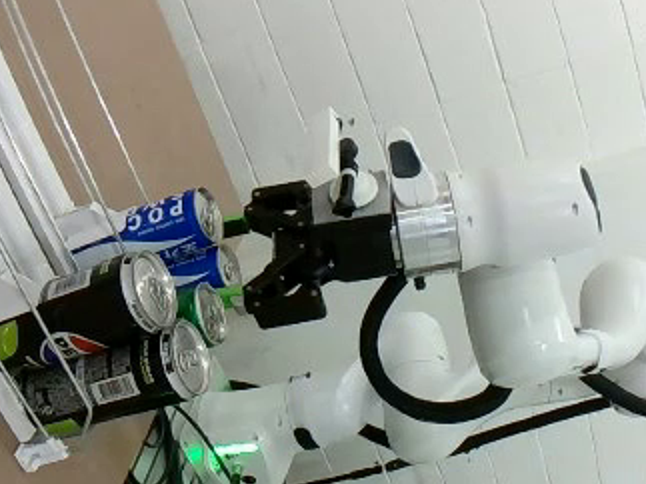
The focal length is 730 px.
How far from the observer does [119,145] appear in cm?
79.6

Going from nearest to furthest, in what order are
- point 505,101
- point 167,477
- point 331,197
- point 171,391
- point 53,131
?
point 171,391 → point 331,197 → point 53,131 → point 167,477 → point 505,101

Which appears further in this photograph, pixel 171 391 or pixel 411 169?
pixel 411 169

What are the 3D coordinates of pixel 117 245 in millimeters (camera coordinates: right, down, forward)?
(-177, 0, 606)

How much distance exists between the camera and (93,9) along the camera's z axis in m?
0.820

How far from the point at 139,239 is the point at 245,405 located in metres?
0.537

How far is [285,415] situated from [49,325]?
2.098 feet

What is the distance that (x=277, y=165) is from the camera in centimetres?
207.4

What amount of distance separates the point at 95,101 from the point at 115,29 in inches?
5.89

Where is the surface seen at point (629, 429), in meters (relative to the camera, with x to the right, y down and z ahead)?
(1.037, 0.613, 2.231)

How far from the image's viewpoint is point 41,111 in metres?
0.653

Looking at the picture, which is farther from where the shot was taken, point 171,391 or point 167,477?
point 167,477

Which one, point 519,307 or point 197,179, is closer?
point 519,307

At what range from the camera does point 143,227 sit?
1.962 ft

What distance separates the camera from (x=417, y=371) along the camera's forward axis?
99.0cm

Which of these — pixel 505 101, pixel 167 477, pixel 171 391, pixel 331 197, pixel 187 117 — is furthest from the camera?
pixel 505 101

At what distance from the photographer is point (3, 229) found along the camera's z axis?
1.778ft

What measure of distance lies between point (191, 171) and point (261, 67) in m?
1.065

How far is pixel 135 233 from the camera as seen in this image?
23.62 inches

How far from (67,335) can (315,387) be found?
25.39 inches

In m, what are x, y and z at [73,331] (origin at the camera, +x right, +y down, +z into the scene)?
(-0.163, 0.055, 0.450)

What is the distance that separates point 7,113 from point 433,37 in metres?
1.503

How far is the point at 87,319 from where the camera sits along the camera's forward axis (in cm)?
44.6
